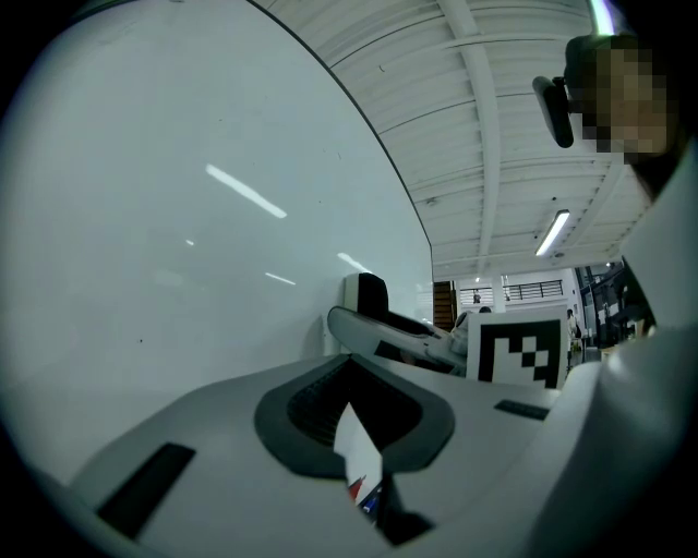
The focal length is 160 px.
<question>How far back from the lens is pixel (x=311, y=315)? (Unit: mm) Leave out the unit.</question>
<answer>148</answer>
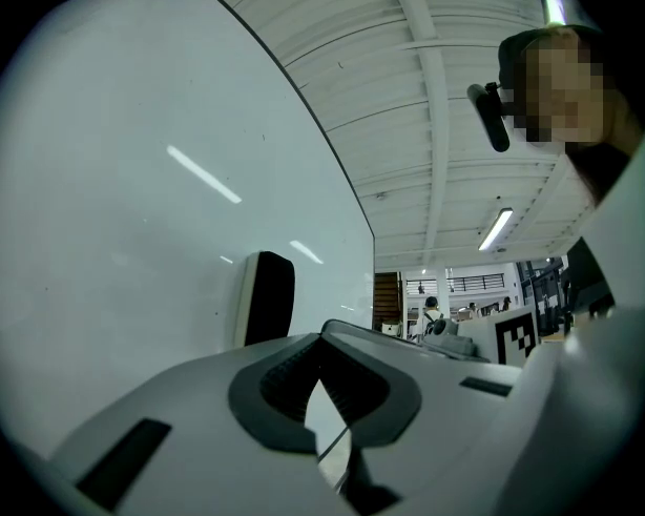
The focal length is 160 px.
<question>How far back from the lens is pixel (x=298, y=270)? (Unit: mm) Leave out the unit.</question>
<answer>255</answer>
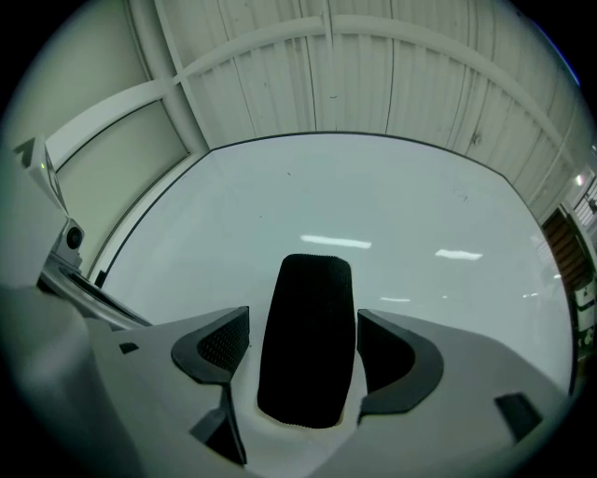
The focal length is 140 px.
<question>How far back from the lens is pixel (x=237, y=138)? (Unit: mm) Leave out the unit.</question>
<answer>1265</answer>
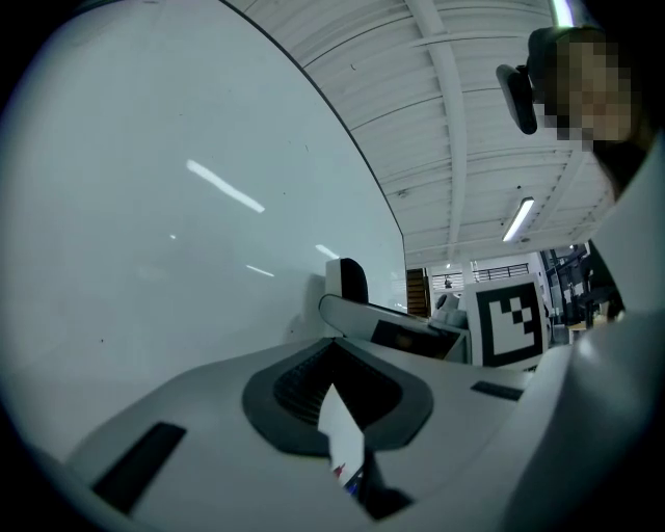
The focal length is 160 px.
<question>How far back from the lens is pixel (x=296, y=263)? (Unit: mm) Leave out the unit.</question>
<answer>164</answer>
